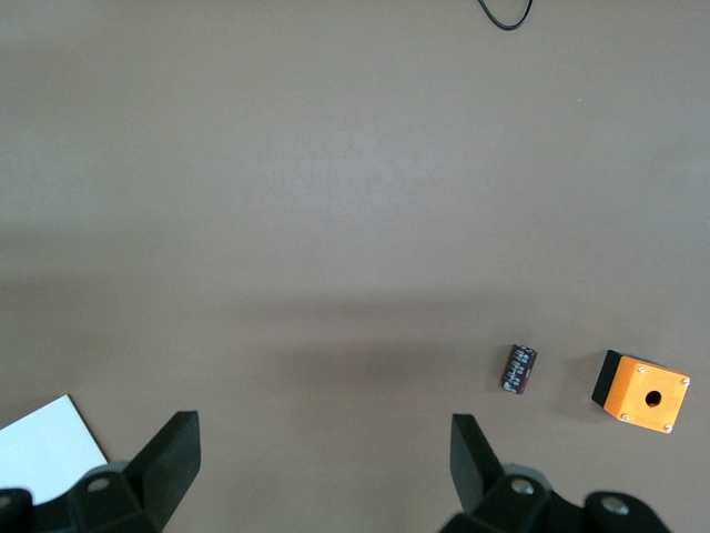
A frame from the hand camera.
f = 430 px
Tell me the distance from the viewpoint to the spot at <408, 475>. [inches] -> Approximately 24.2 in.
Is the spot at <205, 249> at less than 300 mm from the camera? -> No.
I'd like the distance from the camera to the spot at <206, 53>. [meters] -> Approximately 0.558 m.
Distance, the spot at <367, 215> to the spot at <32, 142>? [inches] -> Approximately 18.1 in.
